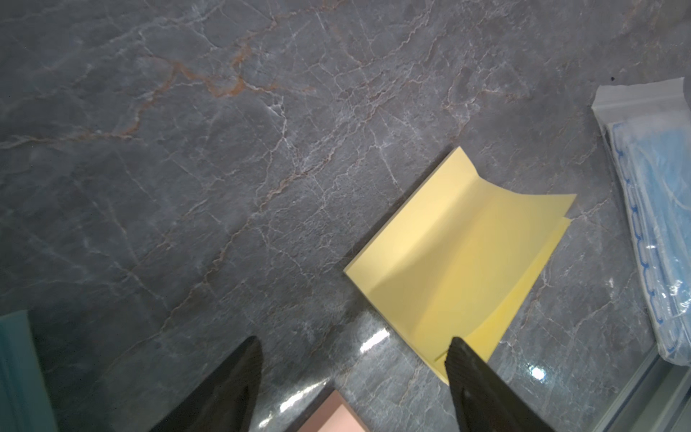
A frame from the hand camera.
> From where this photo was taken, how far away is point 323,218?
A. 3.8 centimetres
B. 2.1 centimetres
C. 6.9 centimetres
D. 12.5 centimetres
D
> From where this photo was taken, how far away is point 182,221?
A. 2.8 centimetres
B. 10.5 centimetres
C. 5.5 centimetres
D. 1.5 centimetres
B
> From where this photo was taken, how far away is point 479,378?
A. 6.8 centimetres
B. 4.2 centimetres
A
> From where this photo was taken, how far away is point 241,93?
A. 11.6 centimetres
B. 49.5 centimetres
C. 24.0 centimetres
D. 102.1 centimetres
A
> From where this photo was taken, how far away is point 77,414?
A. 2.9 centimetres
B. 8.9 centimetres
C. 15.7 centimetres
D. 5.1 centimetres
B
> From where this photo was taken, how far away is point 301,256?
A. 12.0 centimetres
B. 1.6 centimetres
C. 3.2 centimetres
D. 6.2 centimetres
A
